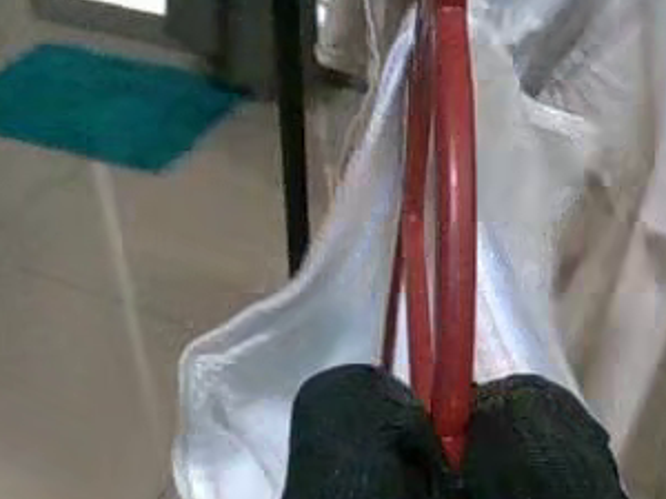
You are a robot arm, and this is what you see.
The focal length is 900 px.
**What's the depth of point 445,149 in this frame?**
10 centimetres

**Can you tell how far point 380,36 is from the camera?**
67 centimetres

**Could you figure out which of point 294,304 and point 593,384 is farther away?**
point 593,384

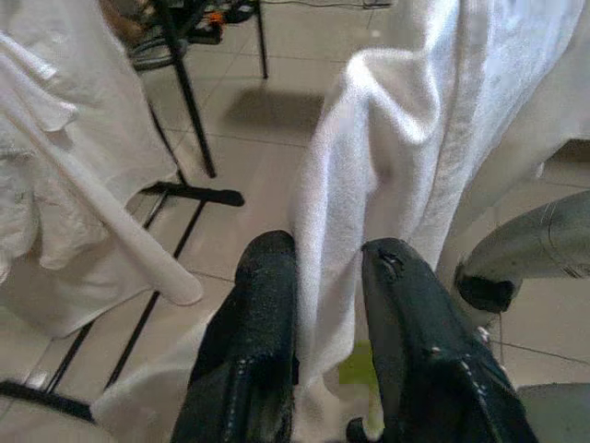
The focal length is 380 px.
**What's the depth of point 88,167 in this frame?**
62 centimetres

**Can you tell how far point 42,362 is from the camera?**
95 centimetres

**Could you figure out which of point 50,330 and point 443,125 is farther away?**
point 50,330

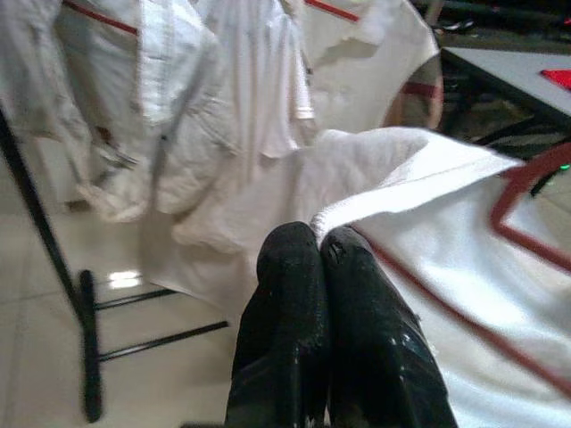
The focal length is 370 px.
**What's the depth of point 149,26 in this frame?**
39 centimetres

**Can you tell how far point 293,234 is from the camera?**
8 centimetres

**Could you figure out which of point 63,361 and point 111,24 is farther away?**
point 63,361

